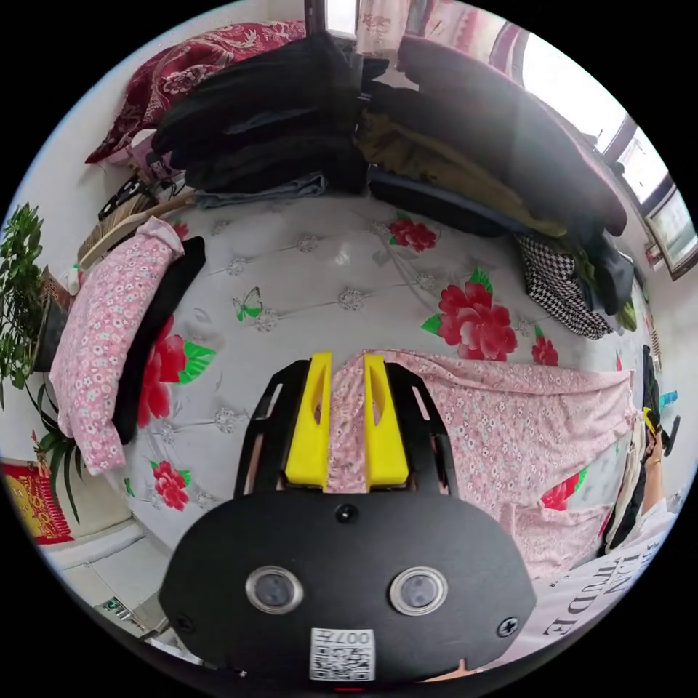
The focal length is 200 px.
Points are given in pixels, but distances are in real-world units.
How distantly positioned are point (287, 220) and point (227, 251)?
0.11 meters

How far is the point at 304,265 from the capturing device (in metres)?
0.26

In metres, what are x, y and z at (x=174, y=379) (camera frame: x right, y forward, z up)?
(-0.246, 0.219, -0.033)

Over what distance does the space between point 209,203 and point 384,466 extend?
0.48 m

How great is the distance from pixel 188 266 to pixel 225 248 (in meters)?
0.07

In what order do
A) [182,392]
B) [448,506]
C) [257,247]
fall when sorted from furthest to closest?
[257,247], [182,392], [448,506]

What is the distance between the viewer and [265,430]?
0.241 ft

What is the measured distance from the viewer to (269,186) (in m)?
0.27

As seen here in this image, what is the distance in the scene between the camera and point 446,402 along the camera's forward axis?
232 millimetres

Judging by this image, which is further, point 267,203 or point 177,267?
point 267,203

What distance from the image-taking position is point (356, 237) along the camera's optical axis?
27.5 centimetres

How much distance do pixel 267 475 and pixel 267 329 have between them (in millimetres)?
209

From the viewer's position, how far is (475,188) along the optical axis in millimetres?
187

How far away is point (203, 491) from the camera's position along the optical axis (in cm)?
19.2

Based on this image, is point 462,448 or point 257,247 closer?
point 462,448

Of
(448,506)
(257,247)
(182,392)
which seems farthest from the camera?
(257,247)

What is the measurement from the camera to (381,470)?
0.06m

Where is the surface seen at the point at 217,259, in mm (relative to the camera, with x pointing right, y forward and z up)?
(-210, 258, 148)

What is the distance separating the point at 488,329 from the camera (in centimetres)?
25.5

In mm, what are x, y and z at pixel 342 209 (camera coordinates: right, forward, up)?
(-16, 288, 241)

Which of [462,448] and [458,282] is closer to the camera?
[462,448]

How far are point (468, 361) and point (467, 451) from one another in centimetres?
11.7

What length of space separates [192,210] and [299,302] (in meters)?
0.36
